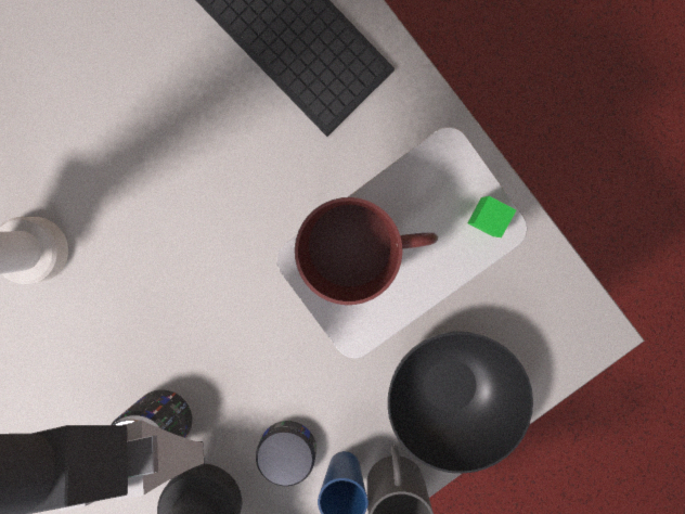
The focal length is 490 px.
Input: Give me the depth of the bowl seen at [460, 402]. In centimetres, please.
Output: 70.5 cm
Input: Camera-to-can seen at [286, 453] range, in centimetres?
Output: 68.6 cm
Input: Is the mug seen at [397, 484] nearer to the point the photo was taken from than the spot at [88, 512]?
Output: yes
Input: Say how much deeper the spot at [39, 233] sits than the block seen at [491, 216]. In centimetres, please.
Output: 20.6 cm
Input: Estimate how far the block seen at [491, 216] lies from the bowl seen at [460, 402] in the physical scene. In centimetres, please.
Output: 34.7 cm
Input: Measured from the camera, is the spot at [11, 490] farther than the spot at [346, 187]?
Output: no
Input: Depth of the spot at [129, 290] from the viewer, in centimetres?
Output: 71.1 cm
